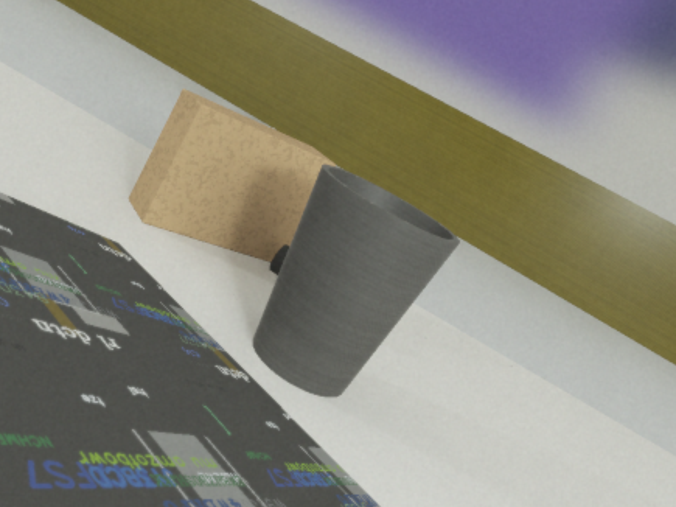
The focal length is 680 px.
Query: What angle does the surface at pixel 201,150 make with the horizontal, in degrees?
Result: 90 degrees
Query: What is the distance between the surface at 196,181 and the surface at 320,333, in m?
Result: 0.136 m
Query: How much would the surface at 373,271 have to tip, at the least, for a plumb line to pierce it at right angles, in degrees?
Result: 83 degrees
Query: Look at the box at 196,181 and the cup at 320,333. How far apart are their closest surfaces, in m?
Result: 0.083 m
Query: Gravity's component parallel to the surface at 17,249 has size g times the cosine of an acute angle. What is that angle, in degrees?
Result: 77 degrees
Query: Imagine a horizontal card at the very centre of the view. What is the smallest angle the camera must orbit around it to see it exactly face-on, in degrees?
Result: 77 degrees
